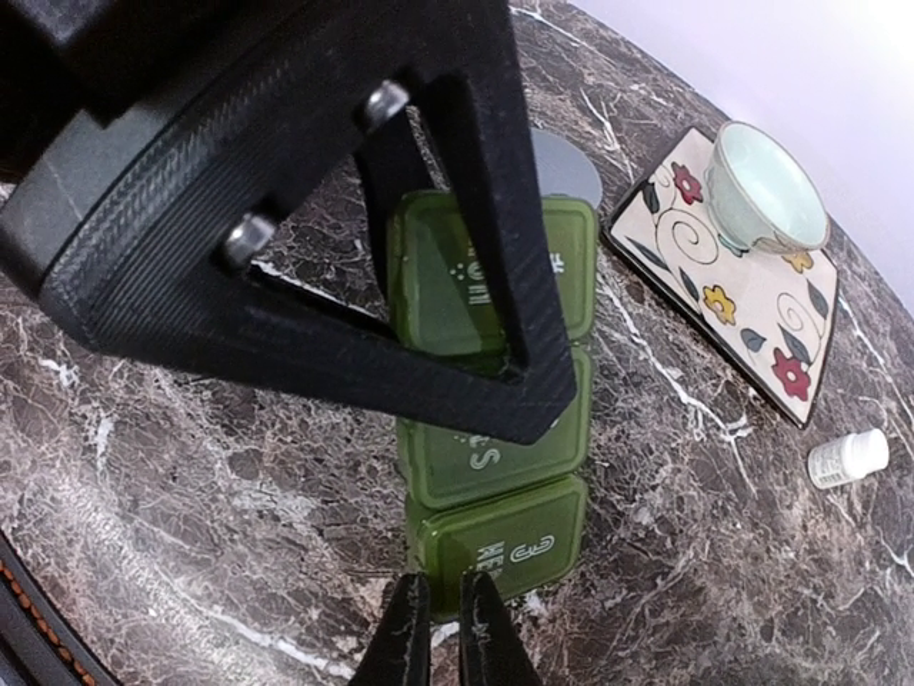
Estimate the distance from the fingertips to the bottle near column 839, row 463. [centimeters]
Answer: 32.2 cm.
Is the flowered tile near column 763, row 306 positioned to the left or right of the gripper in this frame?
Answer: Right.
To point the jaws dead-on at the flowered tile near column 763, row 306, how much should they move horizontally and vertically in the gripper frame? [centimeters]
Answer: Right by 24.8 cm; down by 2.7 cm.
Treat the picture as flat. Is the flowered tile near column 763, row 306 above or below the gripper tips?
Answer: Above.
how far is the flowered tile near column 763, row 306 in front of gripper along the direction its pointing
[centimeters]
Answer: 24.5 cm.
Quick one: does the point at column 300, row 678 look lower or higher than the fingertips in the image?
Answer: Lower.
